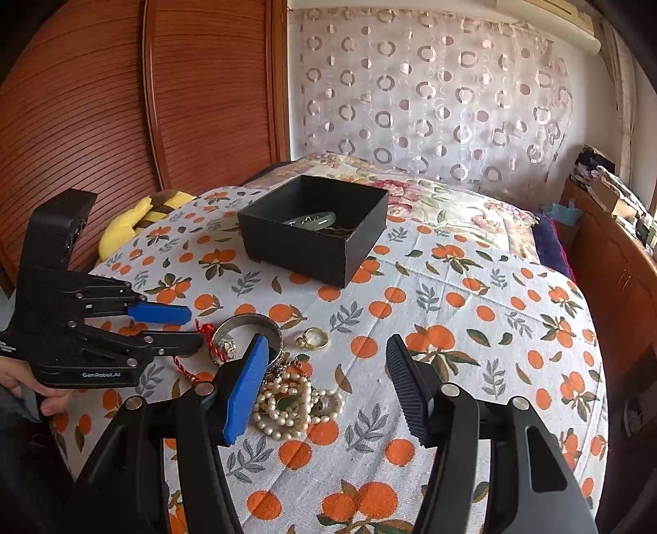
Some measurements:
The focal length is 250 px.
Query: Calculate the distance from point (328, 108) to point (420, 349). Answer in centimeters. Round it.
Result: 224
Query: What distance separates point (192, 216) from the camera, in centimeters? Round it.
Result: 37
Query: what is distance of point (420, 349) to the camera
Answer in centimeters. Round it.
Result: 19
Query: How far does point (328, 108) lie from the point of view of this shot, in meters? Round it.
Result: 1.84
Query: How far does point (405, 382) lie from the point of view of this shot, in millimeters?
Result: 90
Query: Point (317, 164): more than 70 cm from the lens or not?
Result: Yes.
